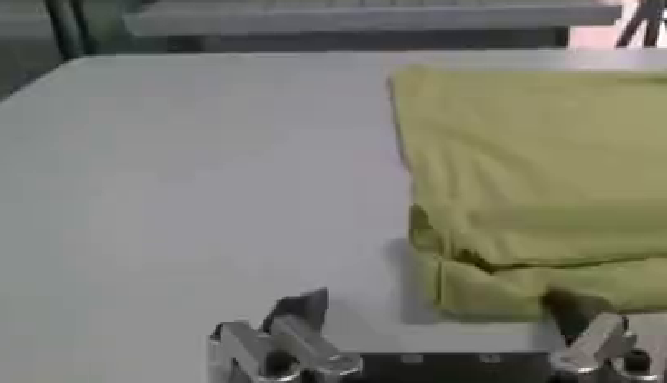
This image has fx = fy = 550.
The distance from the camera to the T-shirt at column 654, row 172 is 30 centimeters.
Pixel column 261, row 139 appears at a camera distance of 37 centimeters.
Pixel column 512, row 271 is at a depth of 23 centimeters.
Of the pair pixel column 61, row 332 and pixel column 496, row 142, the one farther out is pixel column 496, row 142.
Out of pixel column 203, row 85 and pixel column 58, row 269, closest to the camera is pixel column 58, row 269.
